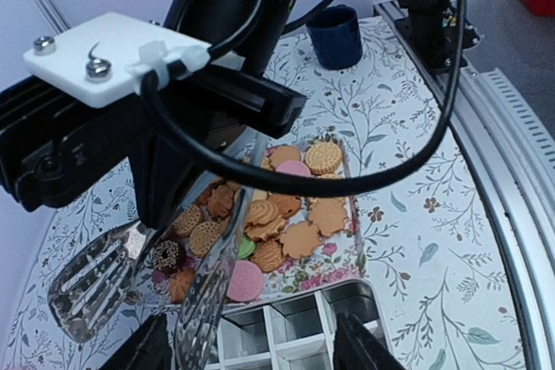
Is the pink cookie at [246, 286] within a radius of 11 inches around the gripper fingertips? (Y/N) Y
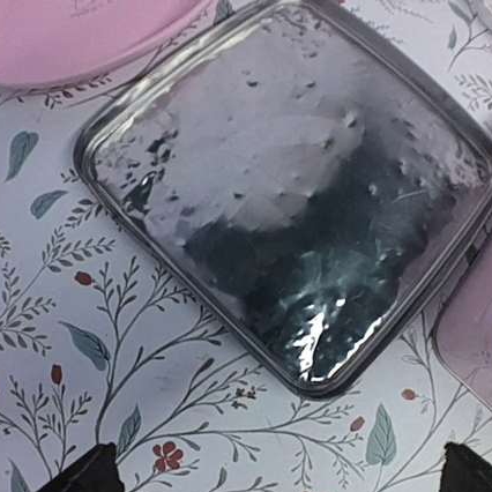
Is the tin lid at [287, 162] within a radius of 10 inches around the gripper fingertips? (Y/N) Y
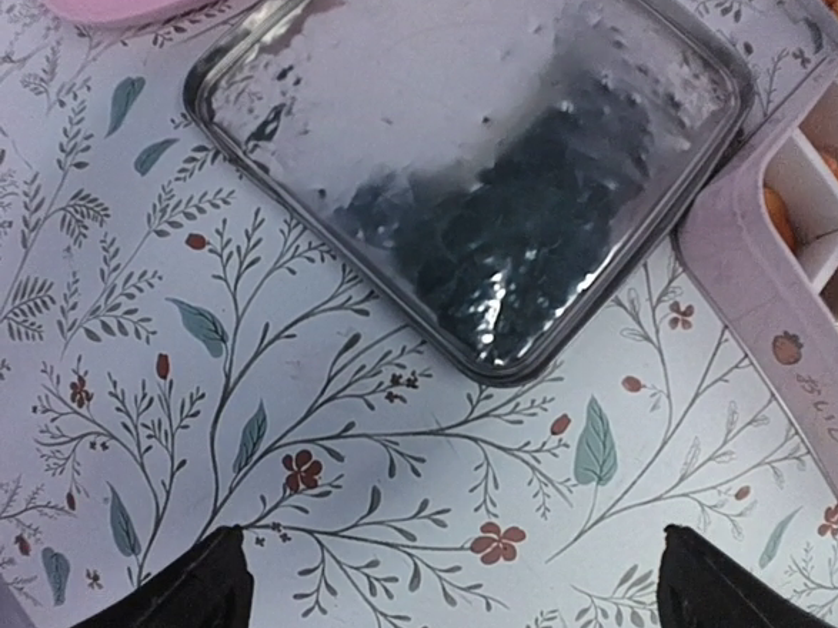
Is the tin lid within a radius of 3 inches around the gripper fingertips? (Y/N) N
